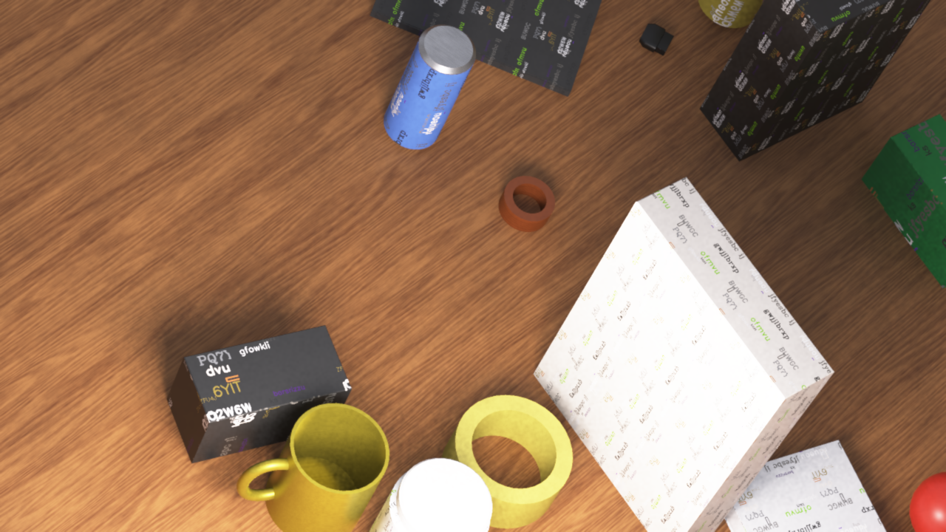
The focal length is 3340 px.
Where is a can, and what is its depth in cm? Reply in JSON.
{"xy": [429, 86], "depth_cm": 296.6}
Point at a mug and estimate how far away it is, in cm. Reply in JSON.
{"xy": [322, 471], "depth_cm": 285.5}
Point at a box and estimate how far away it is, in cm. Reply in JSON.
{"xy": [254, 391], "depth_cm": 279.2}
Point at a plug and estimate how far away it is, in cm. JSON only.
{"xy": [655, 38], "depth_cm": 318.5}
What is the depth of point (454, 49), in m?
2.957
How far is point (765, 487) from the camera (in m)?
2.944
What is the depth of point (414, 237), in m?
3.007
